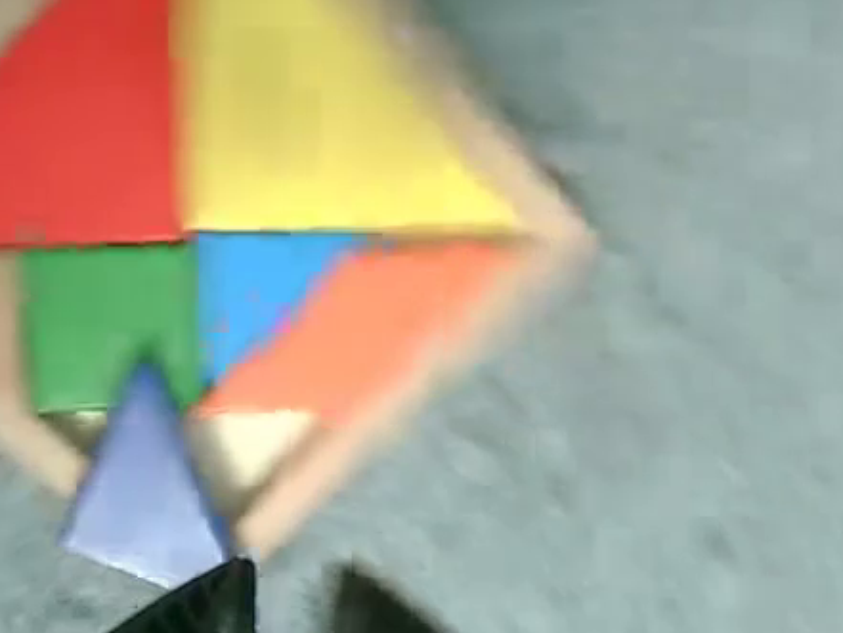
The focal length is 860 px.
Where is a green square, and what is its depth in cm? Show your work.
Location: (106, 308)
Edge pixels: (25, 332), (195, 324)
Size in pixels = √((195 - 25)² + (332 - 324)²) = 170 px
Actual size ≈ 3.5 cm
Depth = focal length · actual size / size in pixels = 860 · 3.5 / 170 = 17.7 cm
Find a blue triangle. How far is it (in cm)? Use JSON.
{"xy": [144, 519], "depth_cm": 19.1}
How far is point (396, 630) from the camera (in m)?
0.111
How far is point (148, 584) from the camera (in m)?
0.212
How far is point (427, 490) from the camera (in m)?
0.211
